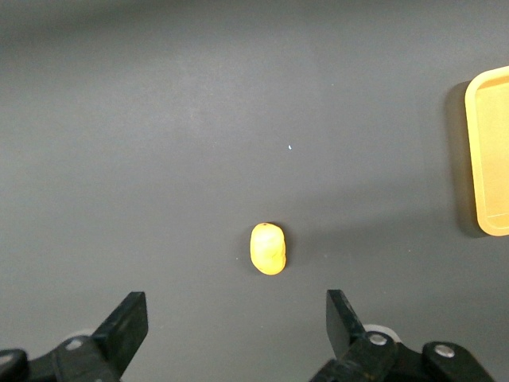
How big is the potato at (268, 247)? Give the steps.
True size ≈ 9.2 cm
Edges: (268, 223), (268, 274)
Size in the image = 274 − 223 = 51 px
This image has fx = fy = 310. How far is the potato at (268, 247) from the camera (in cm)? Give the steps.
Distance from the camera = focal length × true size ÷ size in the image = 310 × 9.2 ÷ 51 = 55.9 cm
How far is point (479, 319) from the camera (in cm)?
56.7
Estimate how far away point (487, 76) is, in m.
0.46
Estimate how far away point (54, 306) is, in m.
0.61
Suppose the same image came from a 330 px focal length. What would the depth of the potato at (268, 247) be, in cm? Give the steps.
Distance from the camera = focal length × true size ÷ size in the image = 330 × 9.2 ÷ 51 = 59.5 cm
